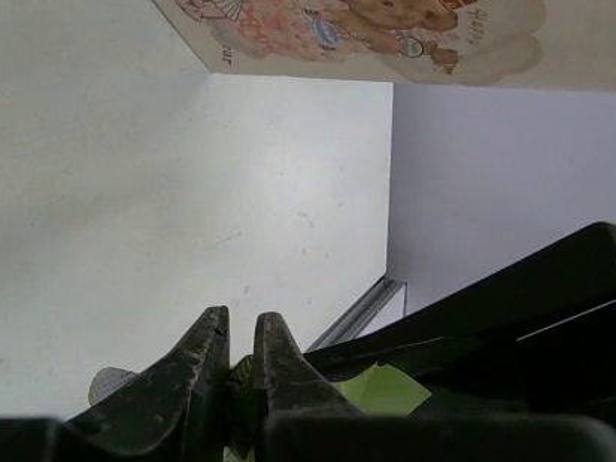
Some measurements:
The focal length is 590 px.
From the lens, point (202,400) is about 8.7 centimetres away.
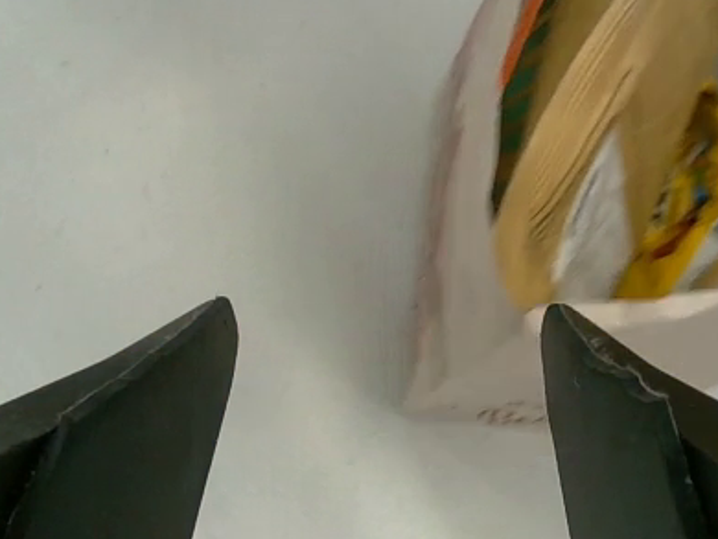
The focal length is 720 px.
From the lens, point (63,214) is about 43.2 centimetres away.
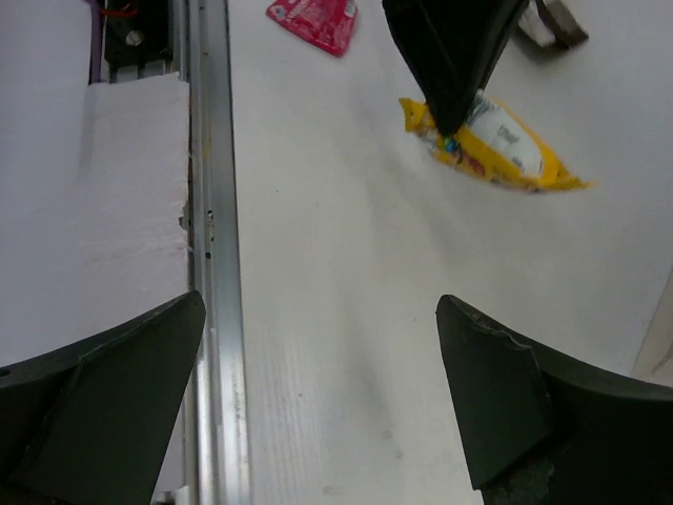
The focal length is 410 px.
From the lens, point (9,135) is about 42.2 centimetres away.
